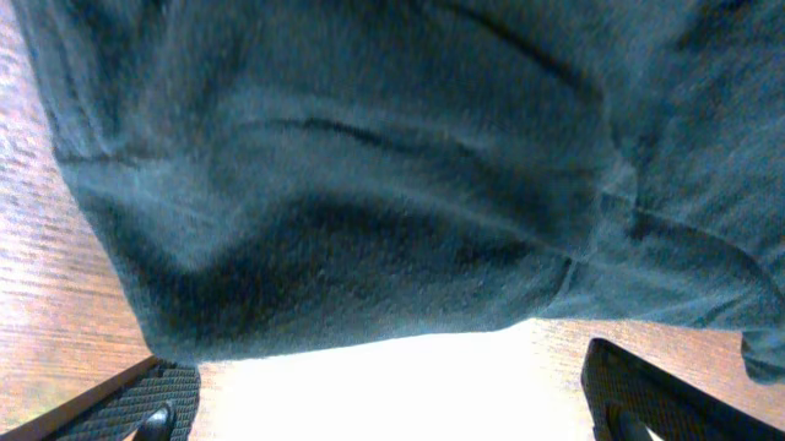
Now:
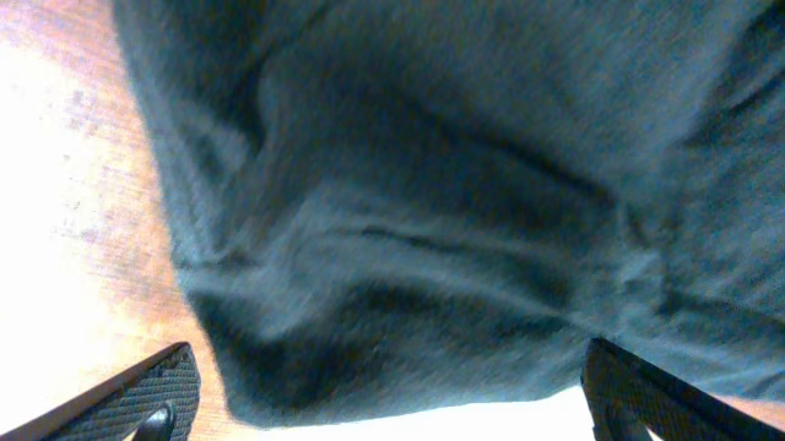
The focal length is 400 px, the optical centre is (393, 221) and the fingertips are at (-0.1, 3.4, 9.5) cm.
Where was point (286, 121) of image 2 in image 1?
out of view
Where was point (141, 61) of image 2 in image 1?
out of view
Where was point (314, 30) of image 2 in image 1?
out of view
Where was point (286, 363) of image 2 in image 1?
[212, 289]
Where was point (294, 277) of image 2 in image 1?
[217, 179]
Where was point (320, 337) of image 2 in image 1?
[254, 260]
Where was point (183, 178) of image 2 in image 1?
[51, 27]
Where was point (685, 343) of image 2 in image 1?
[649, 269]
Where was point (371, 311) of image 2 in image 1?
[315, 230]
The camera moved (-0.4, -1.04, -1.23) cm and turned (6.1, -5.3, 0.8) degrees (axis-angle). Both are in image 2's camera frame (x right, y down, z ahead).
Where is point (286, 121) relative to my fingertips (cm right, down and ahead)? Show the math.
Match in image 1: out of view, so can't triangulate
Estimated depth: about 8.5 cm
Right of the camera = (x - centre x) * depth / focal length = (286 - 393) * 8.5 / 400 = -2.3 cm
Down from the camera = (y - centre y) * depth / focal length = (121 - 221) * 8.5 / 400 = -2.1 cm
Offset = (right, down, depth) - fingertips = (-2.3, -2.1, 8.5) - (-0.1, 3.4, 9.5) = (-2.2, -5.5, -1.0) cm
Is that point where the fingertips would close? no
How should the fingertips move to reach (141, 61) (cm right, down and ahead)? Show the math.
Match in image 1: out of view, so can't triangulate
Estimated depth: about 7.7 cm
Right of the camera = (x - centre x) * depth / focal length = (141 - 393) * 7.7 / 400 = -4.9 cm
Down from the camera = (y - centre y) * depth / focal length = (61 - 221) * 7.7 / 400 = -3.1 cm
Offset = (right, down, depth) - fingertips = (-4.9, -3.1, 7.7) - (-0.1, 3.4, 9.5) = (-4.8, -6.5, -1.8) cm
Is that point where the fingertips would close? no
